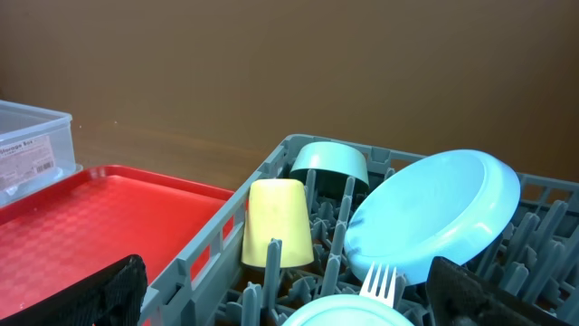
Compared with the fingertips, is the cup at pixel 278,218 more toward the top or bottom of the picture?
top

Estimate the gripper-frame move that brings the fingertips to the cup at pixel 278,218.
0.9 cm left / 9.9 cm down / 16.7 cm forward

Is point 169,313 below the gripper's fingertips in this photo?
yes

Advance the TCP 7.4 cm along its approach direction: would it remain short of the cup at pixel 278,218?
yes

